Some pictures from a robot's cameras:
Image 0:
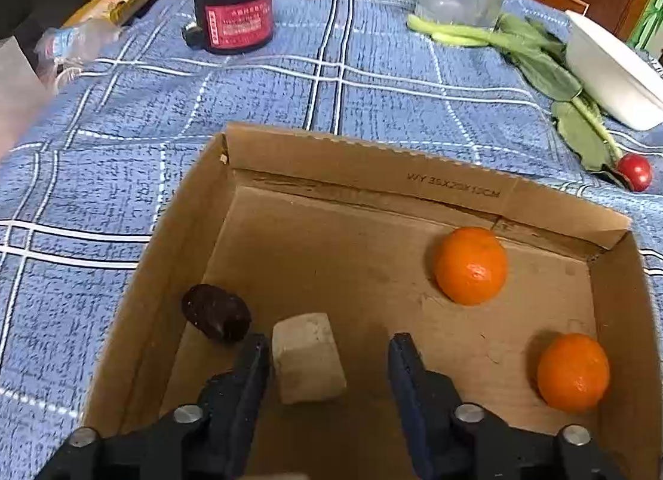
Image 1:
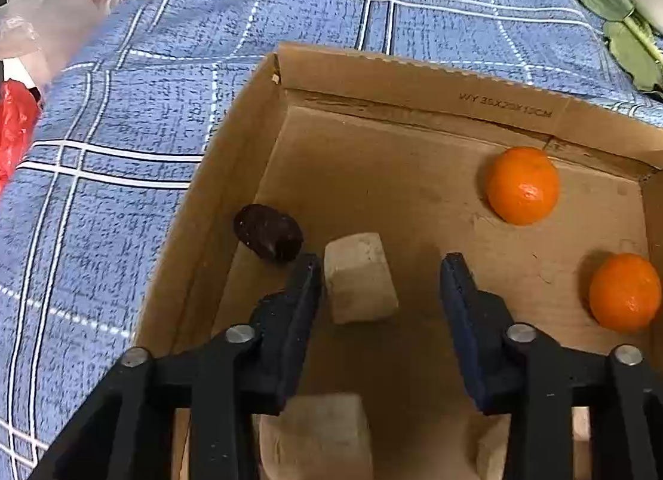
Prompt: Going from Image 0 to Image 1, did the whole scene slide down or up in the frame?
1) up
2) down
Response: 1

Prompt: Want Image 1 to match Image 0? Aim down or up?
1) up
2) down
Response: 1

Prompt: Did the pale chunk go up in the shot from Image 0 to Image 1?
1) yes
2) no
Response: 1

